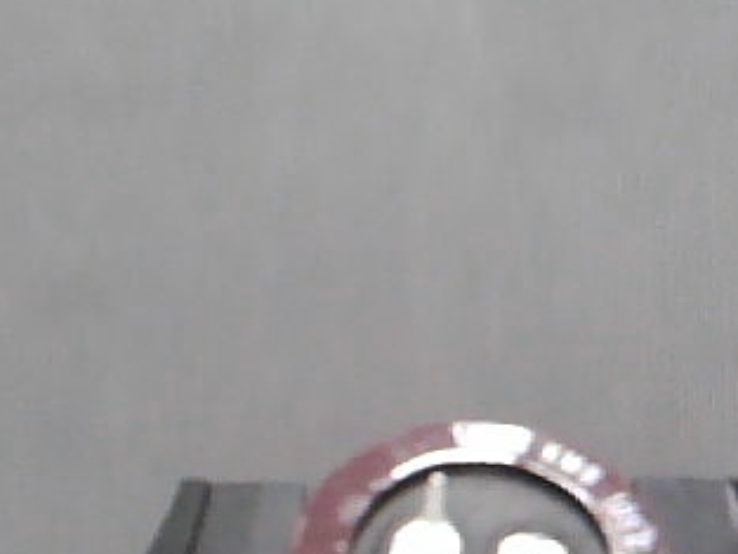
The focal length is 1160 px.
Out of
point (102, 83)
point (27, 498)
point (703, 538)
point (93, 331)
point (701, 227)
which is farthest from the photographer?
point (102, 83)

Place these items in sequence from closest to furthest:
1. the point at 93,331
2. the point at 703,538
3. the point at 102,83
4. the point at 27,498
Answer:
the point at 703,538
the point at 27,498
the point at 93,331
the point at 102,83

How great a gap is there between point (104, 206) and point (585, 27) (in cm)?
27.9

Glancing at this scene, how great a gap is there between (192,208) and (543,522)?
446 mm

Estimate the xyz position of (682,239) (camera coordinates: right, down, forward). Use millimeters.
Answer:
(143, -17, 524)

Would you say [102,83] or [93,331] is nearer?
[93,331]

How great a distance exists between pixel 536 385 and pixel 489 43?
231 millimetres

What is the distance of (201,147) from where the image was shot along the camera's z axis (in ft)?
1.81

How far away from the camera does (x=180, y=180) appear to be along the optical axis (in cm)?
53.7

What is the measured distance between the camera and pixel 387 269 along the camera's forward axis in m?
0.51

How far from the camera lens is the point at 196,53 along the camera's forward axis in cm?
59.8

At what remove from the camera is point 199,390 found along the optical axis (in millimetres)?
465

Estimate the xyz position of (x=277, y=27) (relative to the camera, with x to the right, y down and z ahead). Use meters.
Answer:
(-0.048, -0.132, 0.615)

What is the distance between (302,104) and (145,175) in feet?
0.28

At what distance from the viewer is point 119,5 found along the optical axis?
0.63m

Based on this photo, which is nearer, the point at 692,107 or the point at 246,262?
the point at 246,262

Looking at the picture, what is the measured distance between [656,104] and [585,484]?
0.52m

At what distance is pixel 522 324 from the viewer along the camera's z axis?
0.49 m

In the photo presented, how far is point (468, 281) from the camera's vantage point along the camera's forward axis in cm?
50.6

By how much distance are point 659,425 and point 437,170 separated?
6.68 inches

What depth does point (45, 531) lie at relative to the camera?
424 millimetres

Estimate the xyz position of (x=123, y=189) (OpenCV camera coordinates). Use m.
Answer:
(-0.109, -0.039, 0.532)

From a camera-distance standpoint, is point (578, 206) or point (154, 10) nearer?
point (578, 206)
